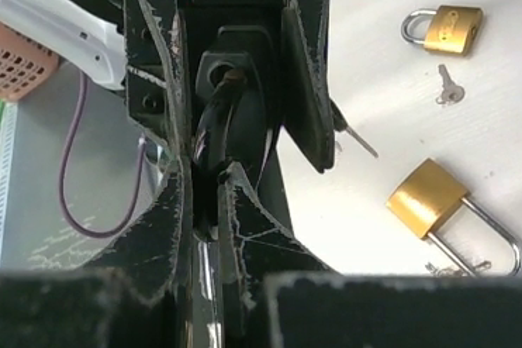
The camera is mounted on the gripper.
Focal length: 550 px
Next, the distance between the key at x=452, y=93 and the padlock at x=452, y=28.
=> 61mm
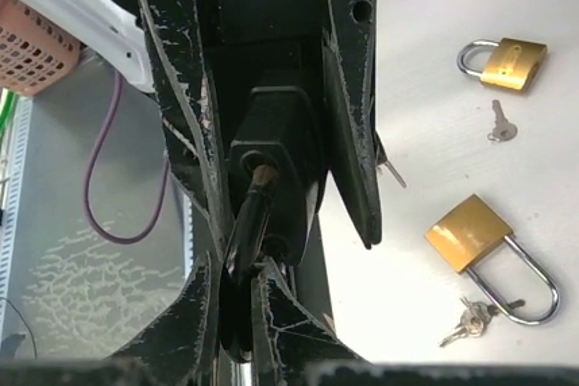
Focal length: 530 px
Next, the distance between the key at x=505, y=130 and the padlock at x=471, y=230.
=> 102mm
